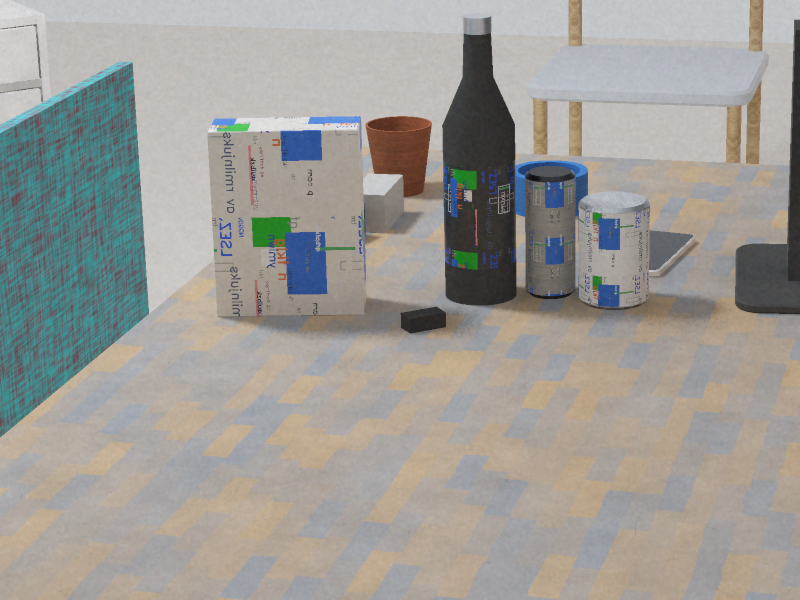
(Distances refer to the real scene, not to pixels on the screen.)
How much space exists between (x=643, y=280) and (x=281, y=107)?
3954 millimetres

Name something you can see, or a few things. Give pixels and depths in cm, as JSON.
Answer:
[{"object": "block", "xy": [423, 320], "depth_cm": 218.2}]

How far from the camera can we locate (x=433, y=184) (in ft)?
8.944

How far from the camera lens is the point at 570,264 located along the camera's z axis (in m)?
2.267

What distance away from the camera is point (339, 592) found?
1619 millimetres

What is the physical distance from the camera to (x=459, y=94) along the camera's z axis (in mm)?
2216

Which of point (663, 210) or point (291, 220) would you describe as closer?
point (291, 220)

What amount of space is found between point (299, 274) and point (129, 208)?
83.6cm

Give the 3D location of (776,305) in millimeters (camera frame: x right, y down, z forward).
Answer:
(387, 6, 2206)

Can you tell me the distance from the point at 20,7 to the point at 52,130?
5.016 ft

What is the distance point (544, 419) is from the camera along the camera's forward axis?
76.59 inches

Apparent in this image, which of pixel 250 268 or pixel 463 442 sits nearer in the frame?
pixel 463 442

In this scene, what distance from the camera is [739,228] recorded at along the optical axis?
250.5 centimetres

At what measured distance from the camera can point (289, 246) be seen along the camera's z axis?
2219mm

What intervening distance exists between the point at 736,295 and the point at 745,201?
0.397m

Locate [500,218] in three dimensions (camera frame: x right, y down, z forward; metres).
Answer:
(0.105, -0.085, 2.236)

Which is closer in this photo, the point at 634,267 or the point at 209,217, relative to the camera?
the point at 634,267

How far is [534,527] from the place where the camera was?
1.722m
